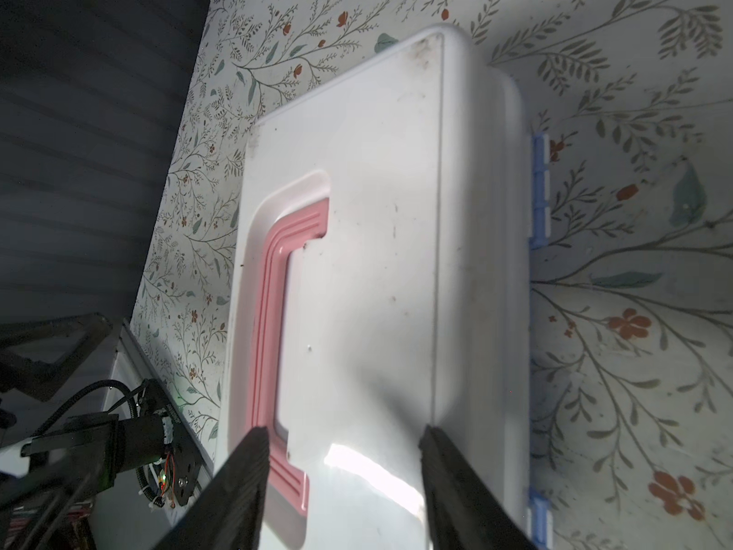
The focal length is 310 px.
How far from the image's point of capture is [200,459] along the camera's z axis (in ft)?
1.304

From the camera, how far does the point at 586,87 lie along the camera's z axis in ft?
0.650

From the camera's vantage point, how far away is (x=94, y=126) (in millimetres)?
505

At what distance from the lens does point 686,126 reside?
0.172m

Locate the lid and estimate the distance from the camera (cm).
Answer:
(374, 239), 11.9 cm

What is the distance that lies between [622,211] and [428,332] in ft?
0.508

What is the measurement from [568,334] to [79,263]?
753 millimetres

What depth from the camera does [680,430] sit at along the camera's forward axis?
0.162 meters

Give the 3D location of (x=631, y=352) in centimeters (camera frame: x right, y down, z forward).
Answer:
(14.0, 3.8, 17.4)

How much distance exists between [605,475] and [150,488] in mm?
590

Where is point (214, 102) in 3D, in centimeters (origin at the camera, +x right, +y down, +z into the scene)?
(-25.4, -27.0, 49.2)

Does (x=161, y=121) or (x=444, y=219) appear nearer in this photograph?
(x=444, y=219)

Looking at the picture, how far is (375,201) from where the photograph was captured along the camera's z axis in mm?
120

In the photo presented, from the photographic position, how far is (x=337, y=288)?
12.8cm

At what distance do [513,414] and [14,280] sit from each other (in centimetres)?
75.5

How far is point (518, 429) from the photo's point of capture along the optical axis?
0.122 m

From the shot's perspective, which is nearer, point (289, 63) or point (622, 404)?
point (622, 404)

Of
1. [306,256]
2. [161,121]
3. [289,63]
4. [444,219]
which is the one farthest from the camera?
[161,121]
